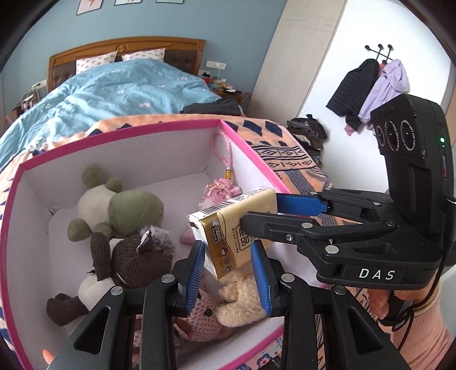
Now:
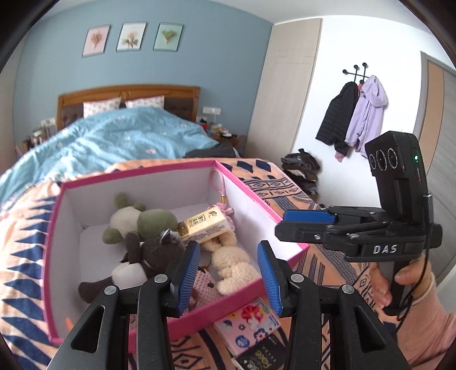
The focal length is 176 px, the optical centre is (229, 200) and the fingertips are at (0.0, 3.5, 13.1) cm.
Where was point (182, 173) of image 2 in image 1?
[178, 134]
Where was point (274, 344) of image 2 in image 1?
[277, 367]
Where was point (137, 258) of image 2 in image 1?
[107, 272]
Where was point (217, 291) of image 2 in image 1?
[217, 321]
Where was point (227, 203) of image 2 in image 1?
[233, 180]
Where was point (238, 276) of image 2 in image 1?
[246, 302]
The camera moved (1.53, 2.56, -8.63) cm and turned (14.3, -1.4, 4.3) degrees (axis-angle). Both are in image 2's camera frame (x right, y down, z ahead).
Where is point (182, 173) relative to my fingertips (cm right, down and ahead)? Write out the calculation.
Match in image 1: (178, 134)
Lens distortion: too large to triangulate
Depth by eye ≈ 31.1 cm
Right of the camera ≈ -8.6 cm
Down from the camera ≈ -5.0 cm
Offset = (right, down, depth) − fingertips = (-8.6, -5.0, 31.1) − (0.0, 3.5, 13.1) = (-8.6, -8.5, 18.0) cm
Between the fingers? no
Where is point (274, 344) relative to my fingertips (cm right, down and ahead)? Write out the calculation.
Match in image 1: (277, 367)
Lens distortion: too large to triangulate
Depth by eye ≈ 15.9 cm
Right of the camera ≈ 5.5 cm
Down from the camera ≈ 17.8 cm
Offset = (right, down, depth) − fingertips = (5.5, 17.8, 15.9) − (0.0, 3.5, 13.1) = (5.5, 14.3, 2.8) cm
Between the fingers? no
